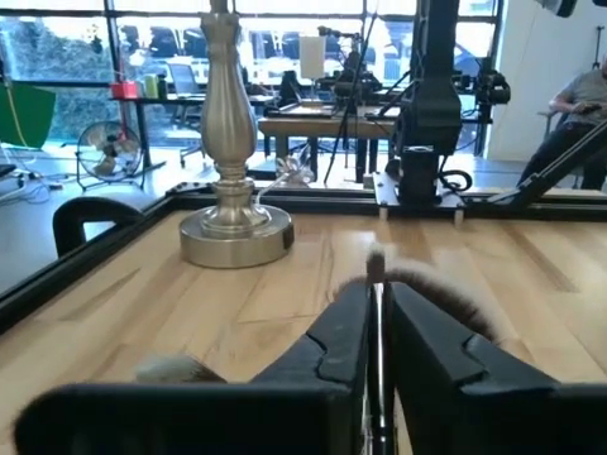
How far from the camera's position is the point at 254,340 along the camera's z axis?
0.321 meters

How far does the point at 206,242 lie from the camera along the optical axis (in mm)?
443

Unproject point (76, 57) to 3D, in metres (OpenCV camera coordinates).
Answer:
(-2.162, -1.629, 4.124)

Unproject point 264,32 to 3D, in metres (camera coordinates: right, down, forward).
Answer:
(-0.325, -1.683, 3.577)

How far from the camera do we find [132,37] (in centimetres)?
398.9

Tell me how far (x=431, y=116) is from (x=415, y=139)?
0.123 feet

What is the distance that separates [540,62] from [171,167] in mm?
3732

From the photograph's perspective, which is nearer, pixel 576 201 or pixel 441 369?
pixel 441 369

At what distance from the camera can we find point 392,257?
0.461 m

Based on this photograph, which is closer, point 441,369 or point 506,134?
point 441,369

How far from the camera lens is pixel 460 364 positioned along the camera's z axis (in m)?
0.062

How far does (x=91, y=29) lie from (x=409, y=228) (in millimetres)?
4478

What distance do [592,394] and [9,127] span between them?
488.1 centimetres

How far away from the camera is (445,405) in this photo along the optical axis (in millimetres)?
62

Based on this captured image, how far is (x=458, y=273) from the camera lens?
1.374 ft

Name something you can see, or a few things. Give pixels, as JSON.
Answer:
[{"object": "thin silver-handled brush", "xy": [376, 331]}]

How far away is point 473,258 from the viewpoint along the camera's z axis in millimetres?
452

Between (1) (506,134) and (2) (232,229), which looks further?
(1) (506,134)
